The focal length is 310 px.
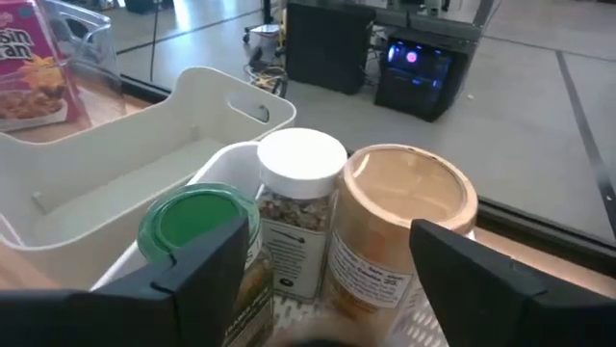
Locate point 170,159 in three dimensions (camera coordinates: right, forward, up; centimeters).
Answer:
(-13.7, 31.8, 1.6)

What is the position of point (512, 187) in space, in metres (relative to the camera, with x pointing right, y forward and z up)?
(1.145, 1.711, -0.068)

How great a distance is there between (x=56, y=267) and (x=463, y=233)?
0.188 meters

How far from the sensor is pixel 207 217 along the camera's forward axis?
12.1 centimetres

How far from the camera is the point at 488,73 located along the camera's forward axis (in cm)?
295.3

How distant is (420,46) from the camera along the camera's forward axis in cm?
200.7

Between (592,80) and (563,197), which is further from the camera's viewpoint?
(592,80)

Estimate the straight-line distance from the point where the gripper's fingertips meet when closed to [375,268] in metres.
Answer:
0.042

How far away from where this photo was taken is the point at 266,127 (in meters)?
0.287

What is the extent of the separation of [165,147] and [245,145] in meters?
0.157

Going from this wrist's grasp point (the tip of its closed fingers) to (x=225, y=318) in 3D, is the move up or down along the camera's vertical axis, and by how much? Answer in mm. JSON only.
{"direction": "down", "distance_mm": 22}

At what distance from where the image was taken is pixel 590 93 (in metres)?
2.751

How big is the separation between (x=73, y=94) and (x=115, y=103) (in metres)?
0.039

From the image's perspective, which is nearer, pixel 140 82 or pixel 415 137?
pixel 140 82

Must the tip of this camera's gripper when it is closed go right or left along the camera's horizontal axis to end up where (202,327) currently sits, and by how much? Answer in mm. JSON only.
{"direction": "left", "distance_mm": 35}

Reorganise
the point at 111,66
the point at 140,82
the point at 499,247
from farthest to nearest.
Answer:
the point at 140,82 > the point at 111,66 > the point at 499,247

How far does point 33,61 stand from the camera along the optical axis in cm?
30.6

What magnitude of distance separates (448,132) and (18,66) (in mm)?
2199

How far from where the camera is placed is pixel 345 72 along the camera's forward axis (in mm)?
2317

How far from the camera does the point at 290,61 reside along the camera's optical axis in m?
2.413

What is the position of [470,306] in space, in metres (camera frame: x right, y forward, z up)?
(0.039, 0.074, -0.031)

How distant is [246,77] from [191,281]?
2620mm

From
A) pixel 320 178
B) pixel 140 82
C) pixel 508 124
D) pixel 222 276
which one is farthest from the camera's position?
pixel 508 124

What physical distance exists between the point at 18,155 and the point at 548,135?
275.1 cm

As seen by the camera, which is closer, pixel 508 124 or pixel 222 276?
pixel 222 276

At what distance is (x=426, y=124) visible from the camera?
7.086 ft

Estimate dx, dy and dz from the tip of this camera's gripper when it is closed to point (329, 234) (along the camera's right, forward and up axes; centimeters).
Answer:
(0.2, 5.5, -1.3)
